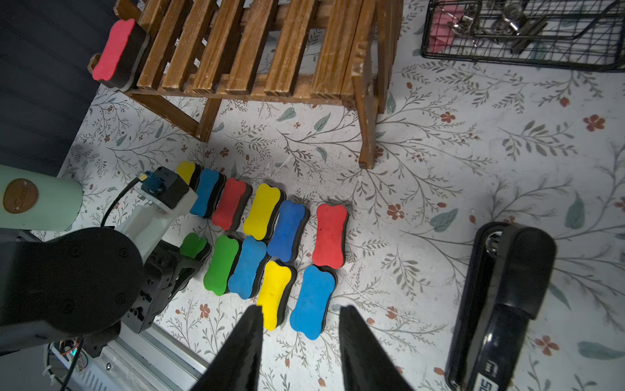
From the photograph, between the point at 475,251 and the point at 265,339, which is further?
the point at 265,339

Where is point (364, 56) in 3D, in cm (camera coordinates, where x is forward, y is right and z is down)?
(13.3, 3.8, -7.6)

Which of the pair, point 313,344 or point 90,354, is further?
point 90,354

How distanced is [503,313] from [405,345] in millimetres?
99

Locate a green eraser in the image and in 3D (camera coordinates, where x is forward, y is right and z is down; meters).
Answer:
[192,245], at (0.328, -0.163, 0.075)

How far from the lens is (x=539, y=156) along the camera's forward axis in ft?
0.77

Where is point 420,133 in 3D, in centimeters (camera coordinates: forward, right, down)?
(28.2, 15.2, -7.0)

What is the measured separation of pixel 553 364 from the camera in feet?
0.65

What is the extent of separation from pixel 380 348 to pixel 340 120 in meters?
0.29

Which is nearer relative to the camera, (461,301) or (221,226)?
(461,301)

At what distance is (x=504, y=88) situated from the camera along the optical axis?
10.32 inches

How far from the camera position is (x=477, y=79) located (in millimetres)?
275

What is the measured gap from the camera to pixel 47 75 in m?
0.51

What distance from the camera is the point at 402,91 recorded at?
303 mm

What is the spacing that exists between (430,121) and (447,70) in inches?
2.78

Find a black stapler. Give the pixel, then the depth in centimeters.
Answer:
(500,305), 17.6 centimeters

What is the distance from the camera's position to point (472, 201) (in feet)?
0.81

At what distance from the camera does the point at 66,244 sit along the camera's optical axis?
15.4cm

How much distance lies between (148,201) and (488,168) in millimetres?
379
